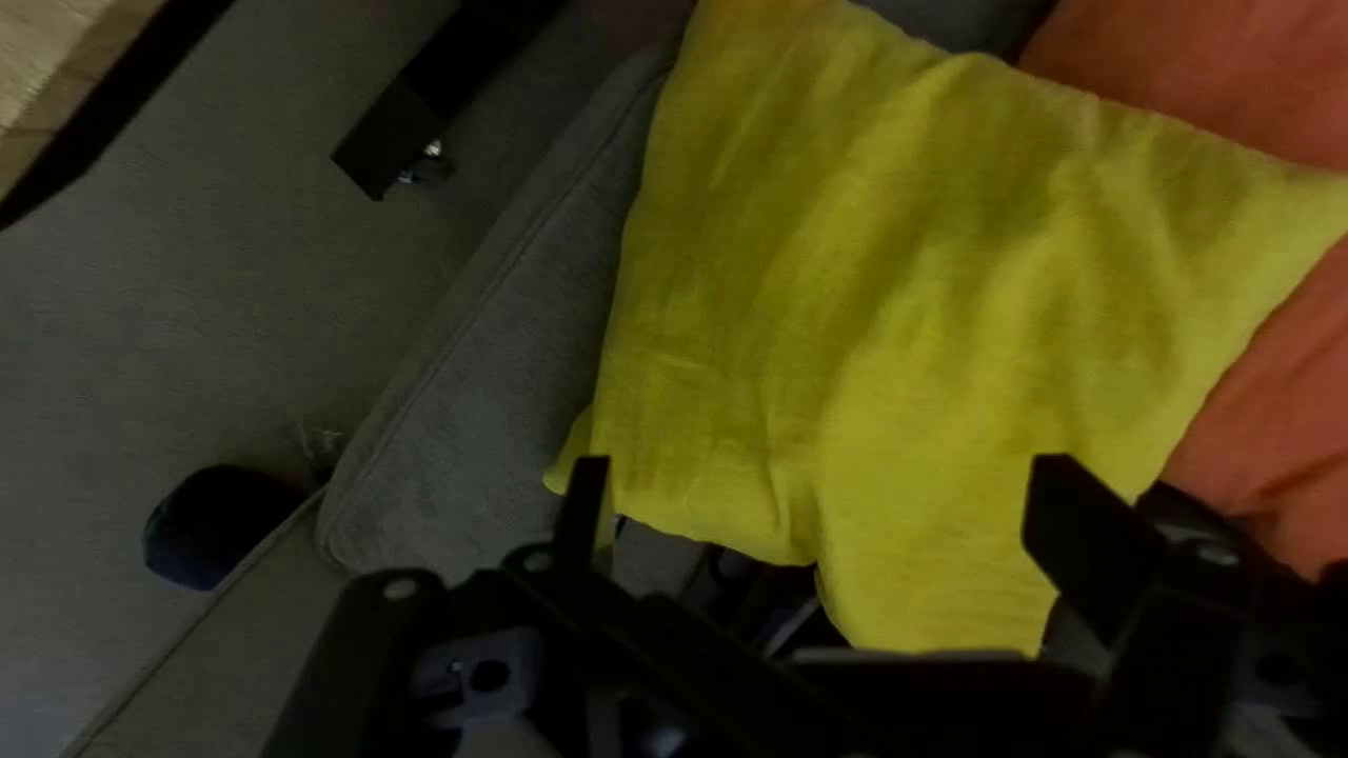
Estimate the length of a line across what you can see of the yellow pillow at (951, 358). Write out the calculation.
Real size ≈ 36.4 cm
Edges: (623, 241), (1176, 439)
Apparent size = √((1176 - 623)² + (439 - 241)²) = 587 px
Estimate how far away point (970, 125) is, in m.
0.44
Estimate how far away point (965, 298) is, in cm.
42.9
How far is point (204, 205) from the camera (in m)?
1.05
